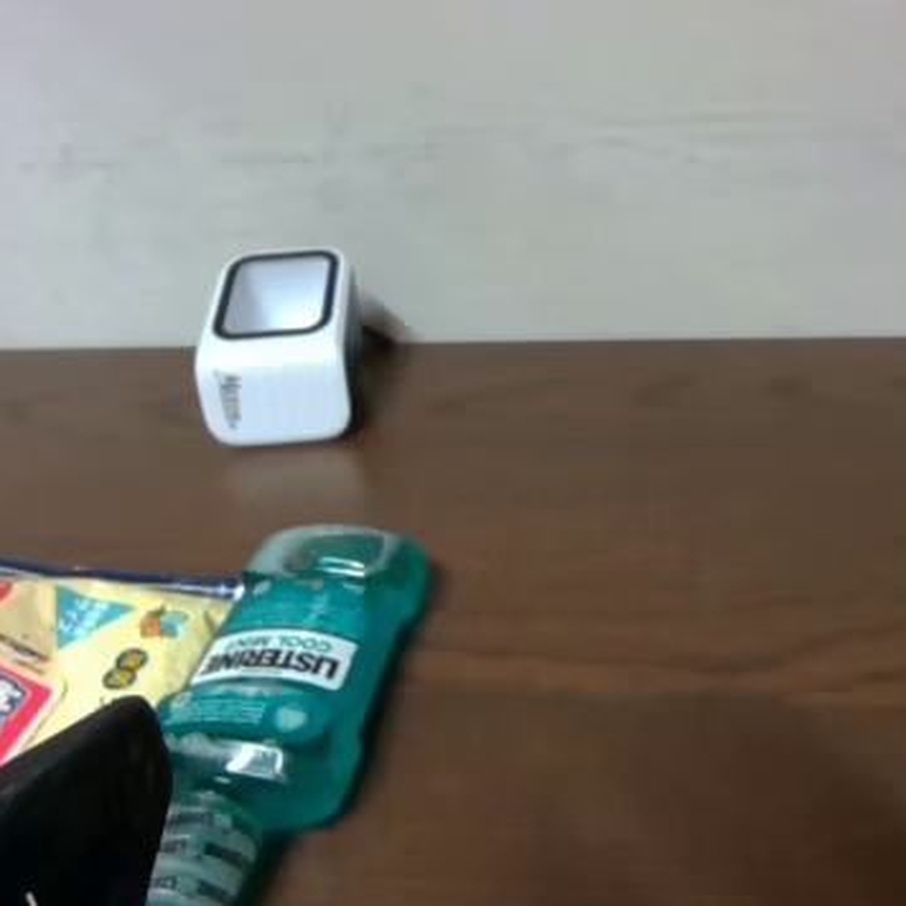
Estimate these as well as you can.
**Determine how far the end effector tips are from the snack bag at pixel column 39, row 640. Use cm.**
29.2

